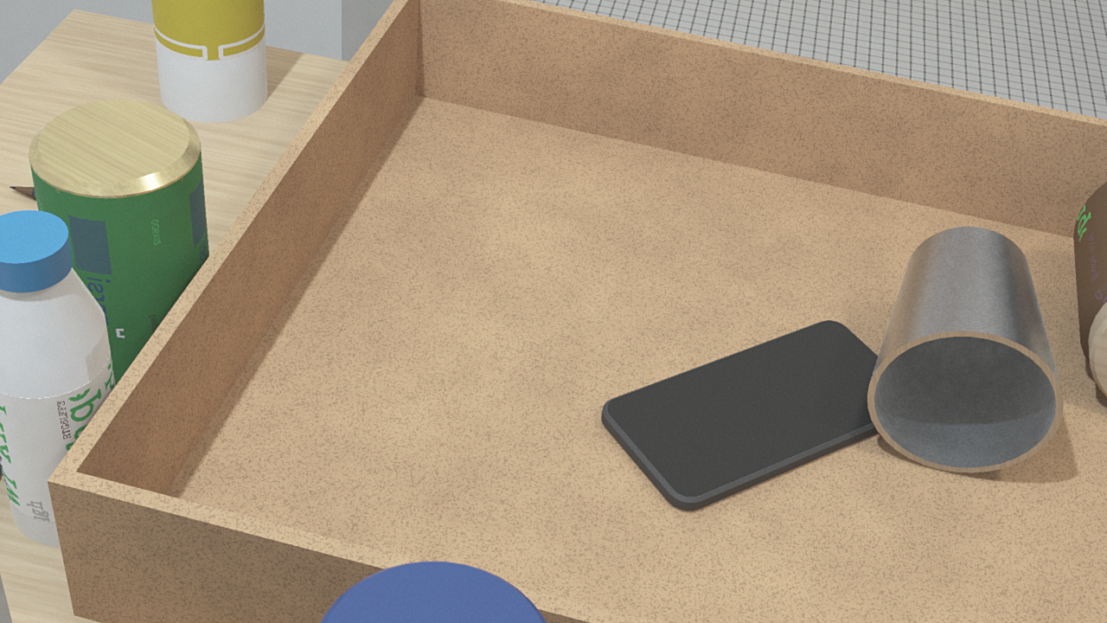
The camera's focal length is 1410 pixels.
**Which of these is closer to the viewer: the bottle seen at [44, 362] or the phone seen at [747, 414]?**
The bottle

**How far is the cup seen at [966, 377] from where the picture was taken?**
66.5 cm

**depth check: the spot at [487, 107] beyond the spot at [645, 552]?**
Yes

